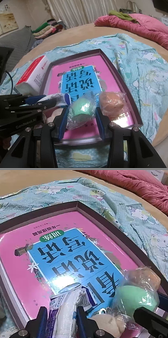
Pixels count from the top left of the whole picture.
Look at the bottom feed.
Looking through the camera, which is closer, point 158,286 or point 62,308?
point 62,308

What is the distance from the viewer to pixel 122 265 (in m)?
0.213

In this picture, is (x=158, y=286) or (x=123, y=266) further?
(x=123, y=266)

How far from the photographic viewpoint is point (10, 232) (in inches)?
8.19

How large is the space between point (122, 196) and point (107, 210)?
0.717 feet

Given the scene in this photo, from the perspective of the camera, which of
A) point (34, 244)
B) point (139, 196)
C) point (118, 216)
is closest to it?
point (34, 244)

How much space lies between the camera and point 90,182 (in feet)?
1.522

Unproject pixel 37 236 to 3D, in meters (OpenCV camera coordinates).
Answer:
(-0.087, -0.036, 0.217)

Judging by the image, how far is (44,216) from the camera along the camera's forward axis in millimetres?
253

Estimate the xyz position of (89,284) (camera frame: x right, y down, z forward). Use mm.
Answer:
(9, 45, 174)

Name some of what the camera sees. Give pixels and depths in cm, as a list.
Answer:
- shallow box (124,239): 23.3 cm
- beige plush toy (106,324): 10.4 cm

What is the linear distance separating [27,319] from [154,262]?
271 mm

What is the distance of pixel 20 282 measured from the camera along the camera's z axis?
15.3 centimetres

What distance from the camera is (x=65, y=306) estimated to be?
102mm

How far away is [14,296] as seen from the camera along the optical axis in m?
0.137

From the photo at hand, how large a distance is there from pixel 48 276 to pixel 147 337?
177mm

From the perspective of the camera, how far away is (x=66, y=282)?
168mm

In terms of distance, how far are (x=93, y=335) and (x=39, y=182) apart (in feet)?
1.958
